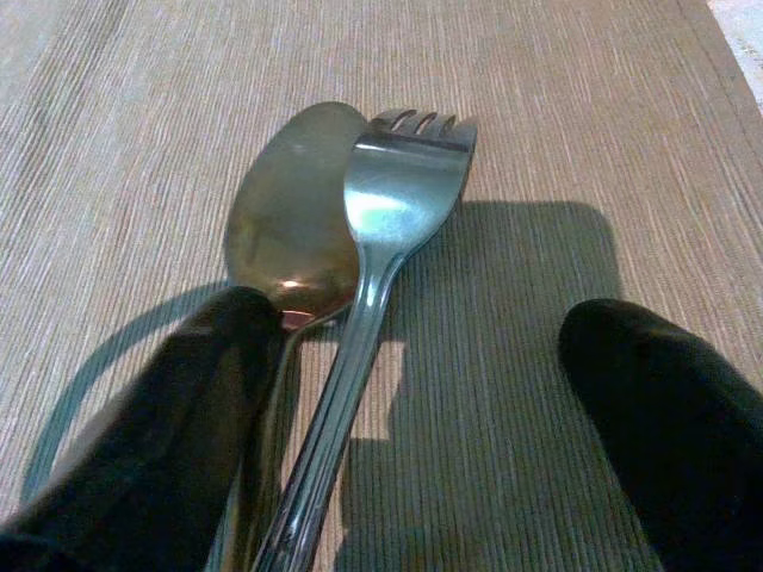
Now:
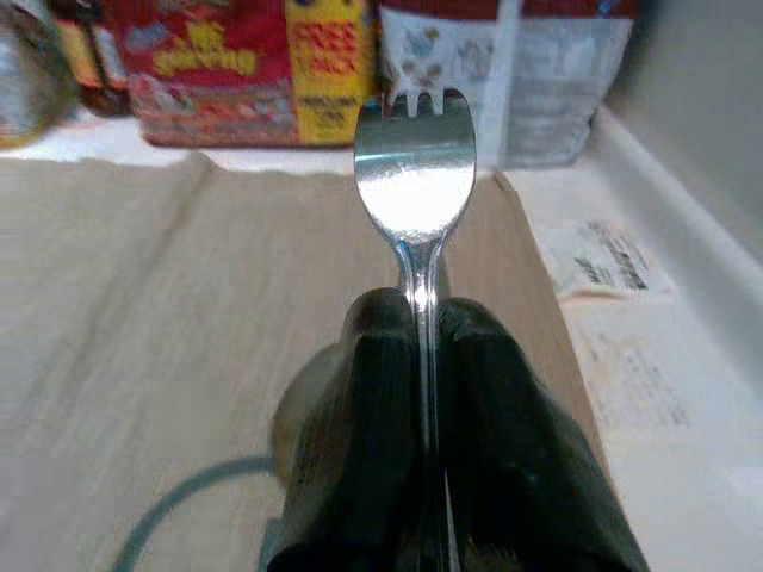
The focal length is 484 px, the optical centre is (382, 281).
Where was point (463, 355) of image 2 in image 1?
on the gripper
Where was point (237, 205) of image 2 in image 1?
out of view
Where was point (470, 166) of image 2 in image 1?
moved
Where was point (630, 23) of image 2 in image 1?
out of view
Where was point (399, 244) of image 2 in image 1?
moved
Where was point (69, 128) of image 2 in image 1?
out of view
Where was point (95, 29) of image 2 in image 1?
out of view
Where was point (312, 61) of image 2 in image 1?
out of view
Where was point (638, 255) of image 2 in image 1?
out of view
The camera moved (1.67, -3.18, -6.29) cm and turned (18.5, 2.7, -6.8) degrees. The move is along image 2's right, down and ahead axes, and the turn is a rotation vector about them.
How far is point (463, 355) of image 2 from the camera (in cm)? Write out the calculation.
Match in image 1: it moves with the camera, so can't triangulate
Estimated depth ≈ 7.1 cm
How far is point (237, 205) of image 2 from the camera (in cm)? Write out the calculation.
Match in image 1: out of view, so can't triangulate
Estimated depth ≈ 30.3 cm
